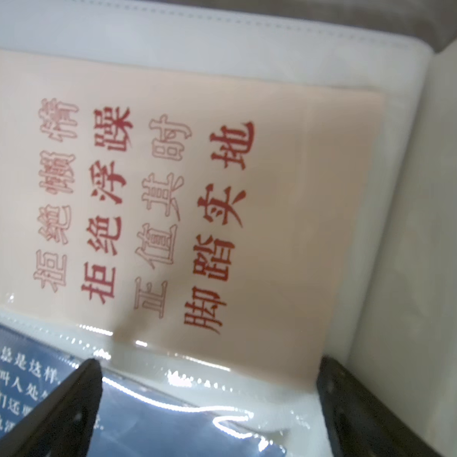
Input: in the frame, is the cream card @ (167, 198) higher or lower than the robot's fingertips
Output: higher
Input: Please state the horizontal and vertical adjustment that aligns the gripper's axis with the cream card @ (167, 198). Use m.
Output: left 0.014 metres, up 0.057 metres
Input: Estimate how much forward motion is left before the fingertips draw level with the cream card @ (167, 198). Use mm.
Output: around 18 millimetres
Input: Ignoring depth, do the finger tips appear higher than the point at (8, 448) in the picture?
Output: yes
